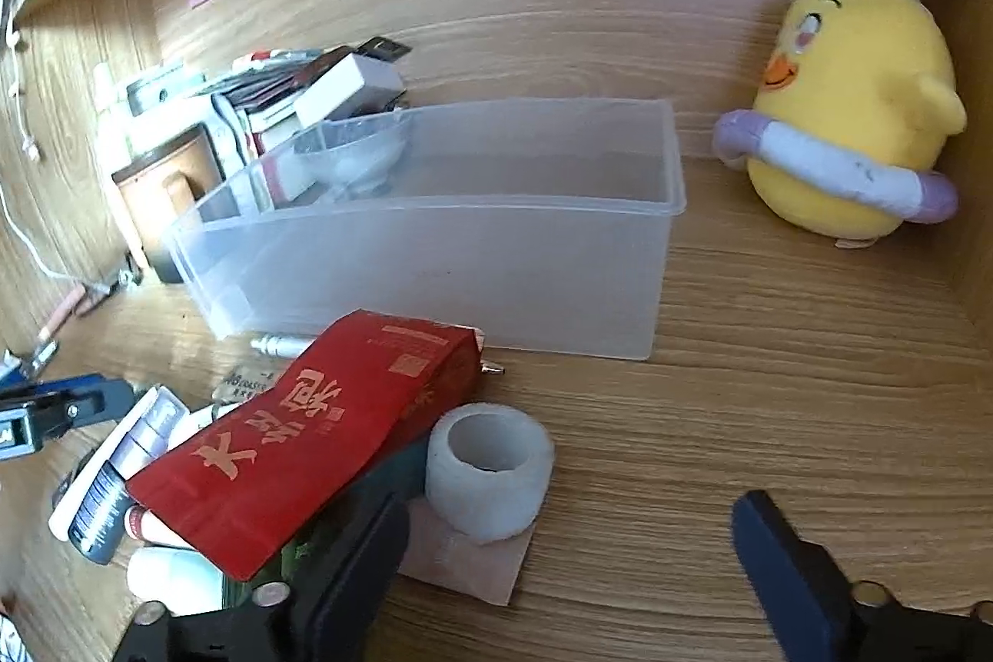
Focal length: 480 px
For my lab report, what is the width of the white tape roll seen at (489, 454) in inches?
1.4 in
Seen from the camera, which is farther off, the yellow chick plush seen at (855, 108) or the white tape roll seen at (489, 454)?
the yellow chick plush
What's the z-distance of the red packet seen at (377, 378) from the camera in inches?
5.6 in
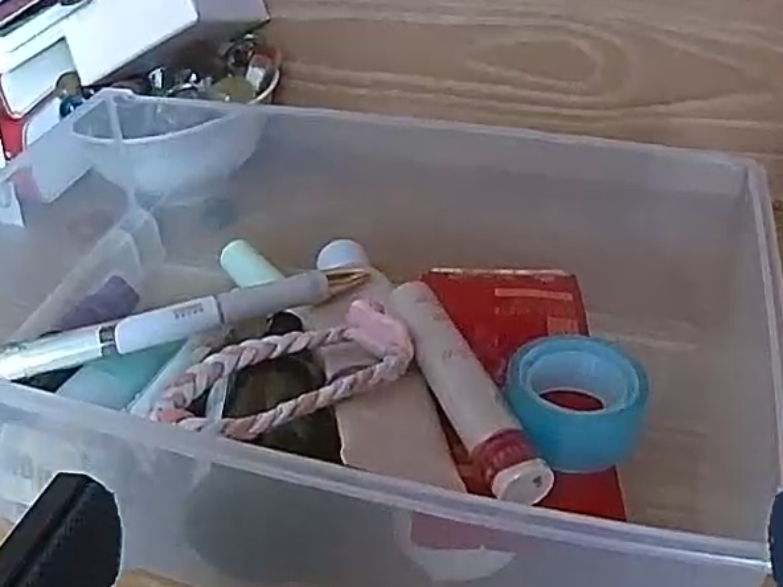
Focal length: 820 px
For my lab report, what is the width of the blue tape roll seen at (598, 438) in inches?
1.5 in
Seen from the camera, which is farther off, the white pen seen at (216, 312) or the blue tape roll seen at (598, 438)?
the white pen
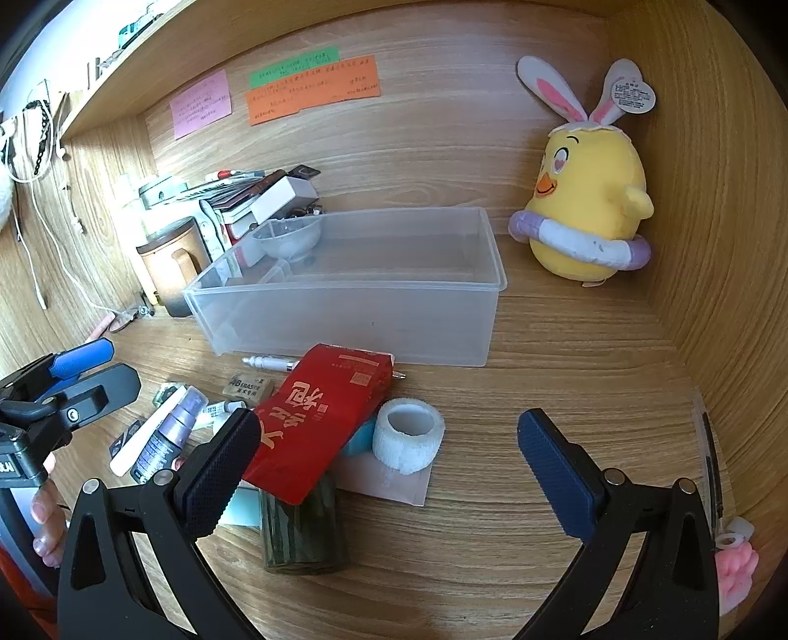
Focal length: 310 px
Seen from the camera, which is farther off, the white tape roll seen at (406, 418) or the yellow chick plush seen at (589, 203)?
the yellow chick plush
